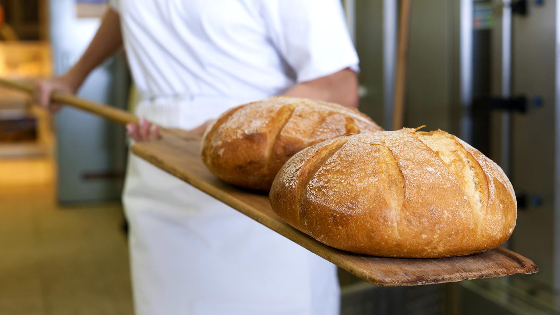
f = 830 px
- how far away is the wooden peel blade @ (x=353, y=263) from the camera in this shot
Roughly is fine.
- 72 cm
